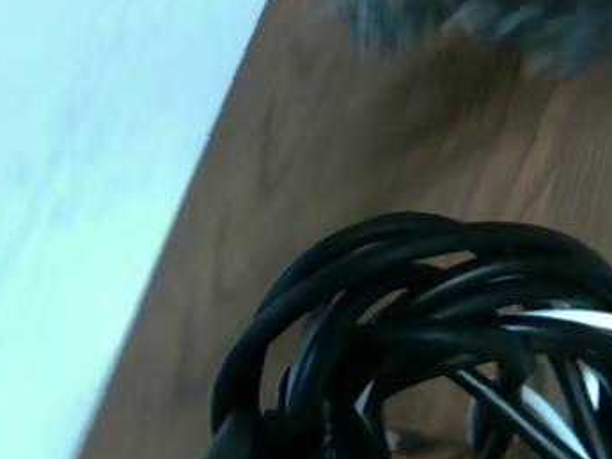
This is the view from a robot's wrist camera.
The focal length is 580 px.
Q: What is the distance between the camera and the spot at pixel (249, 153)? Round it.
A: 57 cm.
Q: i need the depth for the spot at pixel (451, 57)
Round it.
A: 48 cm.
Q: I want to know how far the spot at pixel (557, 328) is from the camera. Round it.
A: 11 cm.
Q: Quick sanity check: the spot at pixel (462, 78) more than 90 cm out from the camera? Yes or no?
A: No.
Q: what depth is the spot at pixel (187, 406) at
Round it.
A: 49 cm.
